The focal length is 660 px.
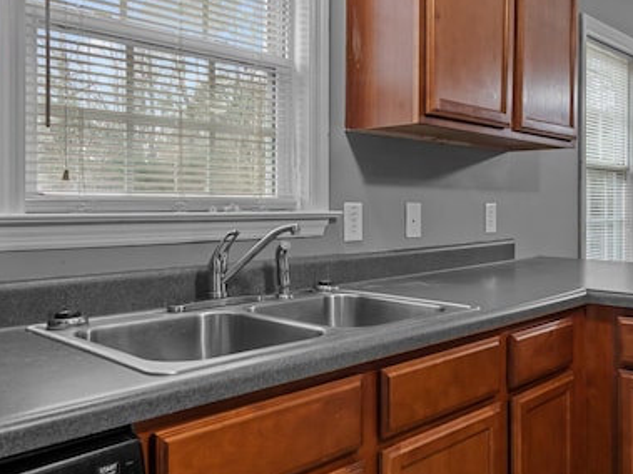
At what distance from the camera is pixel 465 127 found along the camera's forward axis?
6.83 feet

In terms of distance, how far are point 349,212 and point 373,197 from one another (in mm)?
133

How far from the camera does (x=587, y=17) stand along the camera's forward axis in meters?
3.33

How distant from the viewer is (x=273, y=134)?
2.08m

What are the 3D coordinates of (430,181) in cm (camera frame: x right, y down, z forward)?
(43, -21, 248)

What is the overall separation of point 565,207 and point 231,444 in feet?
8.79

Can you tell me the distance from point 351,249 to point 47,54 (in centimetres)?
106

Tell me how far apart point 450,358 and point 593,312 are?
0.69 meters

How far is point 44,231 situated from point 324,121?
0.92m

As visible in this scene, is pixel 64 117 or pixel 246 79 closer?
pixel 64 117

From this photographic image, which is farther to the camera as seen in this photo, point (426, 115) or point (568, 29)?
point (568, 29)

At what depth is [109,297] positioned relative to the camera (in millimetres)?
1599

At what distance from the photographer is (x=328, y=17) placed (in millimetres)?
2092

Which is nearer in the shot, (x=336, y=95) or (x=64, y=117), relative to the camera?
(x=64, y=117)

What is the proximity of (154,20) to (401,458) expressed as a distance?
1.26 meters

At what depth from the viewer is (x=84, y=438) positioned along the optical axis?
3.09 ft

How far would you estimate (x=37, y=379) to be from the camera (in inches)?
41.4

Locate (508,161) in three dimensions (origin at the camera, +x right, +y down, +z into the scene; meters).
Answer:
(0.86, -0.34, 2.89)

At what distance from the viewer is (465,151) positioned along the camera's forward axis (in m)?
2.64

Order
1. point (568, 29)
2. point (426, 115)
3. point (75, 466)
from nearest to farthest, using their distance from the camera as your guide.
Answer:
point (75, 466) → point (426, 115) → point (568, 29)

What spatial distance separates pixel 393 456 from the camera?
1.34 meters

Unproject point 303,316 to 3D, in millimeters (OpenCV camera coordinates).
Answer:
(-33, 216, 1834)

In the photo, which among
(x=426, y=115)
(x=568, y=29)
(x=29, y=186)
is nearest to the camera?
(x=29, y=186)
